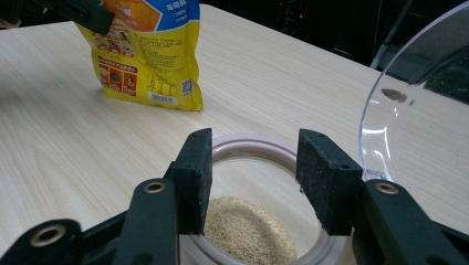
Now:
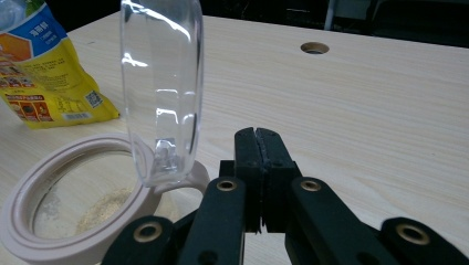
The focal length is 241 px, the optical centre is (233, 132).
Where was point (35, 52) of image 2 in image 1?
[160, 27]
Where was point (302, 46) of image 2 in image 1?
[383, 91]
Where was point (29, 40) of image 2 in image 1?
[161, 13]
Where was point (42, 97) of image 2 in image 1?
[135, 70]
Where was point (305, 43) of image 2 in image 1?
[387, 89]
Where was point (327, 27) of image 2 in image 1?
hidden
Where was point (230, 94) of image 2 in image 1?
[314, 120]
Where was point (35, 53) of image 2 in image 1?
[160, 28]
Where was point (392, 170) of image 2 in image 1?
out of view
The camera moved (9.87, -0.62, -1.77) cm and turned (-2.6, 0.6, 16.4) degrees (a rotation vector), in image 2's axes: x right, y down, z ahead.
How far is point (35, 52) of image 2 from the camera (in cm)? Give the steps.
Match in image 1: (160, 27)
Lens distortion: small
With the camera's turn undone = (160, 27) rotated by (2.6, -0.6, -16.4) degrees = (127, 40)
Shift in x = 127 − 35 = 92 px
Pixels from centre = 127 − 233 = -106 px
Depth = (focal length × move right − pixels from centre × move ahead) ÷ shift = (241 × 9.87 − (-106) × (-1.77)) ÷ 92 = (2378.67 − 187.62) ÷ 92 = 2191.05 ÷ 92 = 23.8 cm
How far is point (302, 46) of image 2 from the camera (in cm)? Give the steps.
Match in image 1: (383, 91)
Lens distortion: small
With the camera's turn undone = (383, 91) rotated by (2.6, -0.6, -16.4) degrees = (362, 39)
Shift in x = 362 − 302 = 60 px
Pixels from centre = 362 − 233 = 129 px
Depth = (focal length × move right − pixels from centre × move ahead) ÷ shift = (241 × 9.87 − 129 × (-1.77)) ÷ 60 = (2378.67 − (-228.33)) ÷ 60 = 2607 ÷ 60 = 43.5 cm
